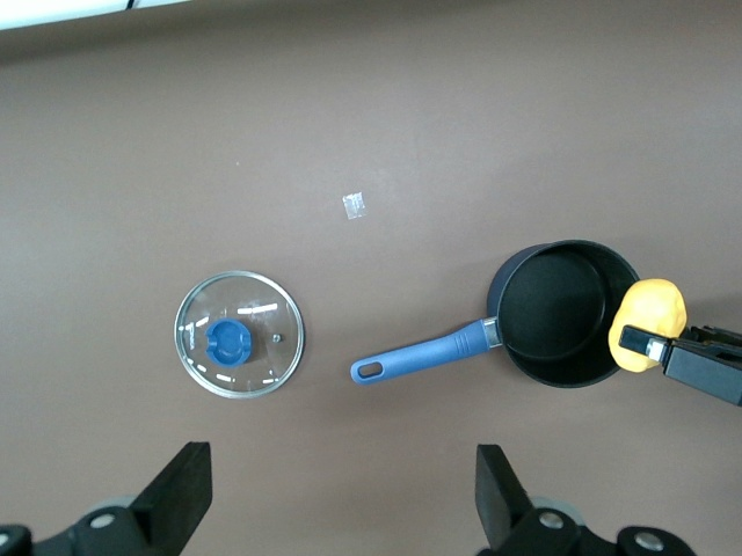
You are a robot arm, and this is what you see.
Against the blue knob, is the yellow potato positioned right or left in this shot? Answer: right
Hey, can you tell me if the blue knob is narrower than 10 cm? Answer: Yes
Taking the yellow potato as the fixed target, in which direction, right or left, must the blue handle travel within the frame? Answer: right
